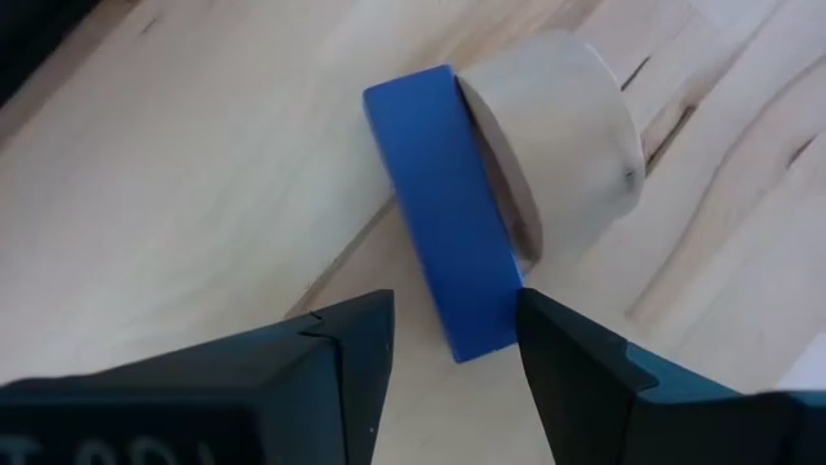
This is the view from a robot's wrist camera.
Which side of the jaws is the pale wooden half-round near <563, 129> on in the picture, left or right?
right
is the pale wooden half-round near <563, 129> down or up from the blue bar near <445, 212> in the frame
up
